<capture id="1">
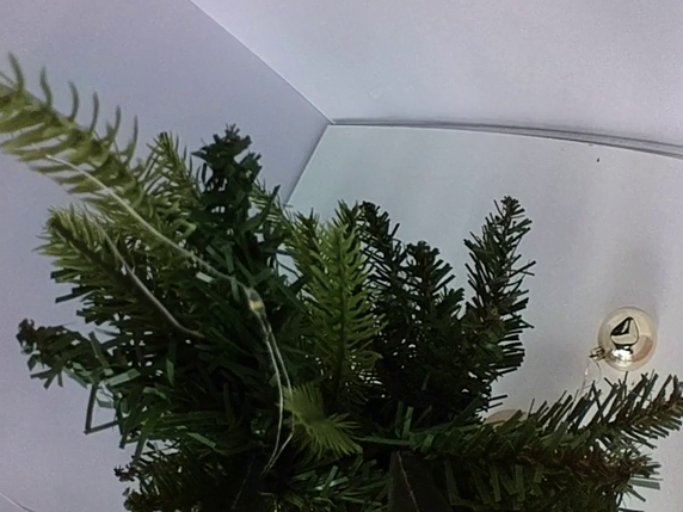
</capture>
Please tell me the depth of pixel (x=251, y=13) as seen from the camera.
approx. 50.5 cm
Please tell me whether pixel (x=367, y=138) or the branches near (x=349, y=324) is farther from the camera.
pixel (x=367, y=138)
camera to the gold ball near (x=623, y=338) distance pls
approx. 28.6 cm
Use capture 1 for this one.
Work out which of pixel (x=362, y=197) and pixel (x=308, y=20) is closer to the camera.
pixel (x=308, y=20)
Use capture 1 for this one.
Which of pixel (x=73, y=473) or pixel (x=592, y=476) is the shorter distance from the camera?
pixel (x=592, y=476)
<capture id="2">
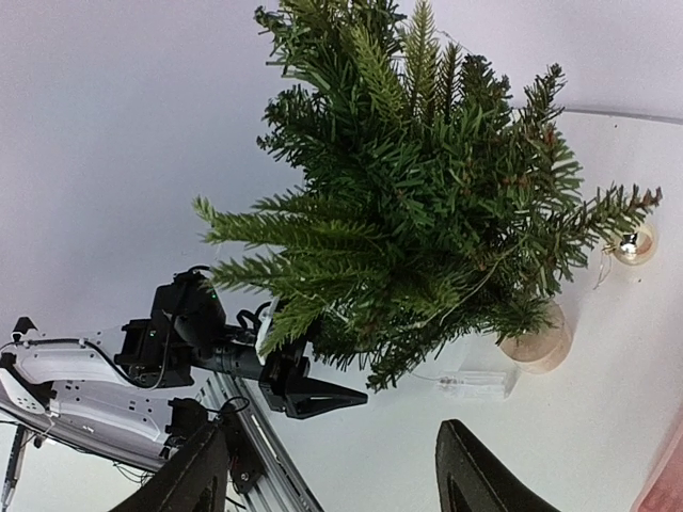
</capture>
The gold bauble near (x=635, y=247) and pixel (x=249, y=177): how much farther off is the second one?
approx. 38.3 cm
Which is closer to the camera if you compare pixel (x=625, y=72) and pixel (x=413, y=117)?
pixel (x=413, y=117)
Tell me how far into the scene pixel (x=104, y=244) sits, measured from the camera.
approx. 57.3 cm
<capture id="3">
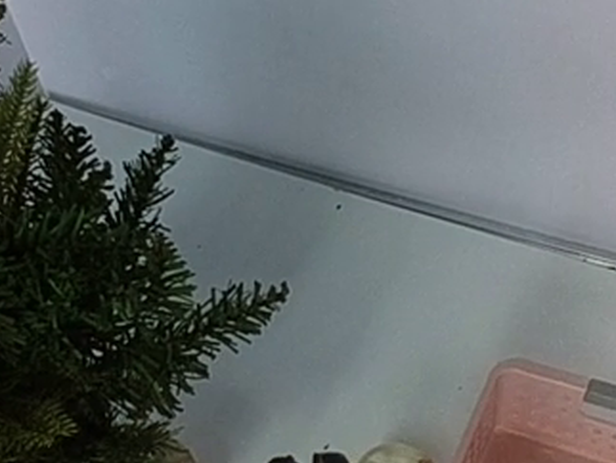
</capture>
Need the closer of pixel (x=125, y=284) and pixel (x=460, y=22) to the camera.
pixel (x=125, y=284)
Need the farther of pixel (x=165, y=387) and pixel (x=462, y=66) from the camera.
pixel (x=462, y=66)
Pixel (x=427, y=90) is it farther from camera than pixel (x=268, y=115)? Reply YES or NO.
NO
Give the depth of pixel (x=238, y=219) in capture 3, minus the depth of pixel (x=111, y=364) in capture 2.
29.8 cm
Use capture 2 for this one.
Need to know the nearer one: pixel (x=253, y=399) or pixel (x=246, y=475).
pixel (x=246, y=475)
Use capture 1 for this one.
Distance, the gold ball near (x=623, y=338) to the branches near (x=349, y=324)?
approx. 29.8 cm
